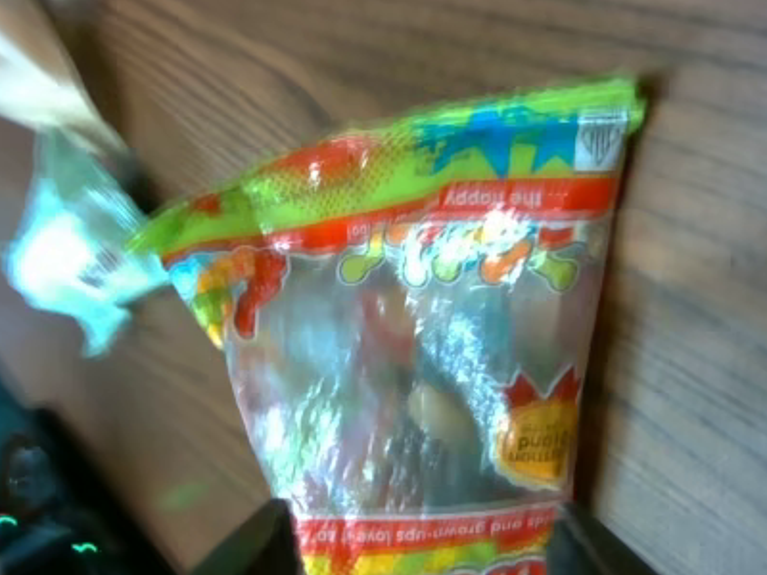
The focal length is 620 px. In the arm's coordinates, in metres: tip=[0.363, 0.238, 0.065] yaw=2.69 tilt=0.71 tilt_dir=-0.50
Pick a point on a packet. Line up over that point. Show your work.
Packet: pixel (382, 267)
Spot straight below the gripper: (592, 388)
Error right in the picture: about -0.043 m
Error up in the picture: about 0.024 m
Picture right, in the arm's axes = (cos(yaw), sin(yaw)) = (cos(2.69), sin(2.69)) = (-0.900, 0.436)
Picture up, in the arm's axes = (-sin(yaw), cos(yaw)) = (-0.436, -0.900)
Move = error right * picture right + error up * picture up = -0.043 * (-0.900, 0.436) + 0.024 * (-0.436, -0.900) = (0.028, -0.040) m
New position = tip + move = (0.363, 0.238) + (0.028, -0.040) = (0.391, 0.198) m
Length of the move = sqrt(0.028^2 + (-0.040)^2) = 0.049 m
Lined up before moving (within 0.02 m)? 0.049 >= 0.02, so no
